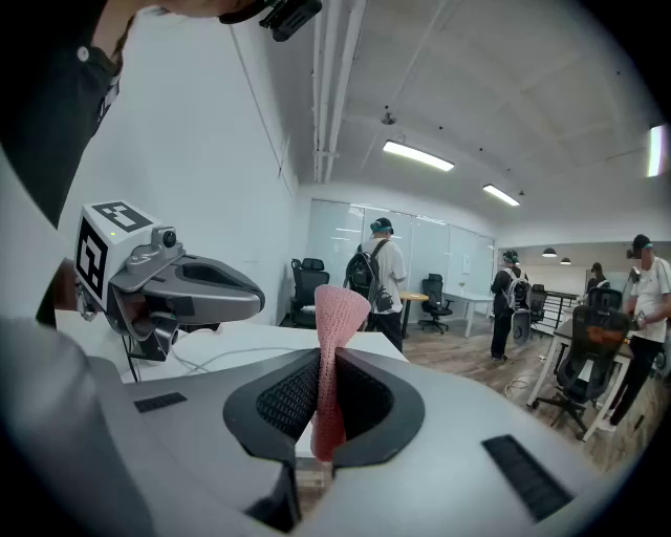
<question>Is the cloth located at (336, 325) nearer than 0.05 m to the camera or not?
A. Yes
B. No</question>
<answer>B</answer>
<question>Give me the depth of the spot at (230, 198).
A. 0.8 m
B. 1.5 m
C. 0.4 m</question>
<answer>A</answer>
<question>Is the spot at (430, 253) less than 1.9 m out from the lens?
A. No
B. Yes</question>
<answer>A</answer>
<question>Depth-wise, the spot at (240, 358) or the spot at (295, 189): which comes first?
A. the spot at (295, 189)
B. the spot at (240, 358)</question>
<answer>B</answer>
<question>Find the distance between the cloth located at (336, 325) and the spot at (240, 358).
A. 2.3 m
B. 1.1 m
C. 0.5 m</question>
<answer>C</answer>
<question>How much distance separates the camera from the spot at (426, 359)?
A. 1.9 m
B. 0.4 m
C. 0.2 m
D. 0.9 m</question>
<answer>A</answer>
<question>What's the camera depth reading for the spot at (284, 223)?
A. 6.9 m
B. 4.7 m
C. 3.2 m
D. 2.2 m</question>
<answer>D</answer>
